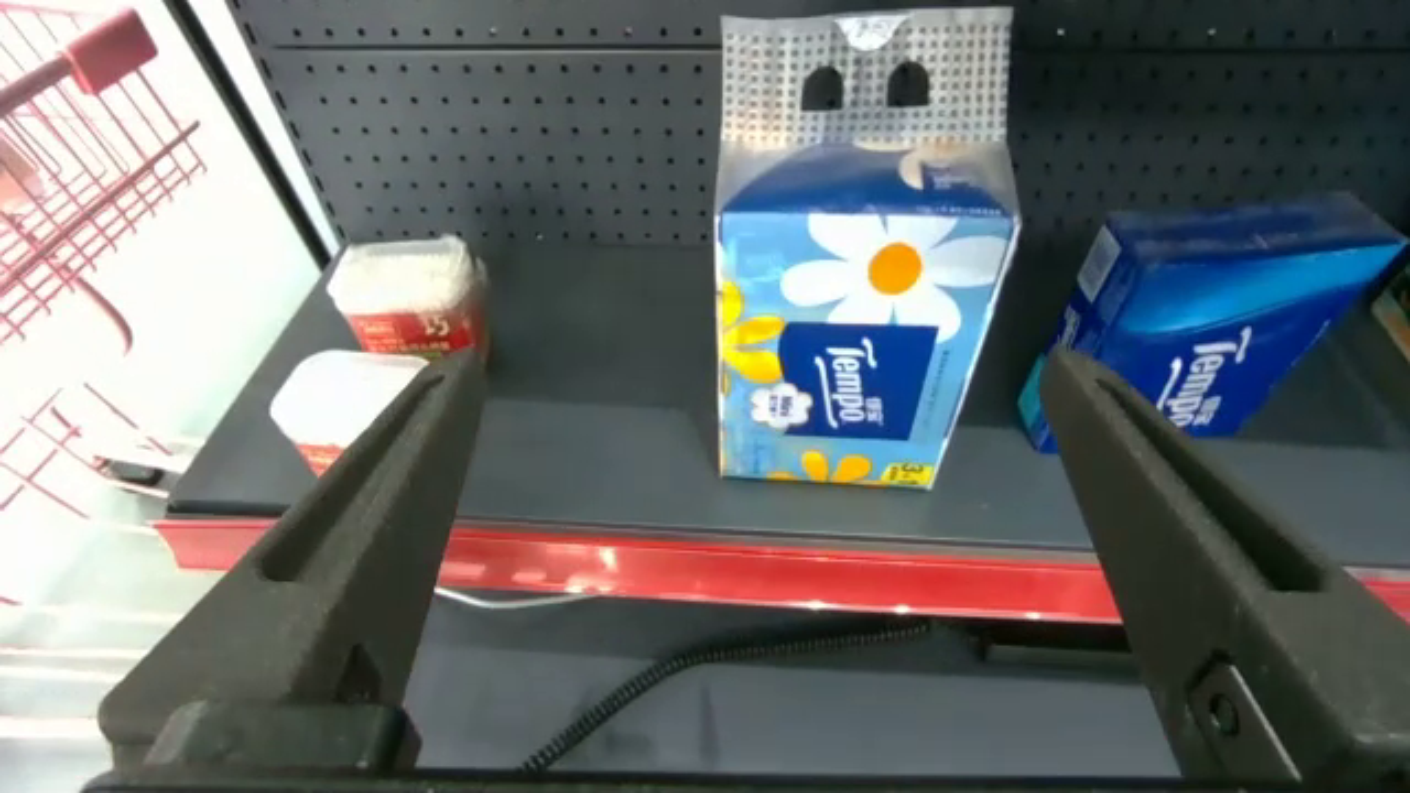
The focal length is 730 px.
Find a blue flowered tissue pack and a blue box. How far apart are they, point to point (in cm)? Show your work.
Blue flowered tissue pack: pixel (864, 186), depth ≈ 32.5 cm
Blue box: pixel (869, 232), depth ≈ 32.4 cm
Offset in the image plane ≈ 2.1 cm
Depth offset = 32.5 − 32.4 = 0.1 cm
Distance = √(offset in the image plane² + depth offset²) = √(2.1² + 0.1²) = 2.1 cm
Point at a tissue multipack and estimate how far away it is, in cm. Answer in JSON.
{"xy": [1212, 294], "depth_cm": 38.6}
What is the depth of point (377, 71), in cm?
54.8
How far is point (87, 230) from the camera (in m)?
0.474
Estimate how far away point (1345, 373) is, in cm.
52.8
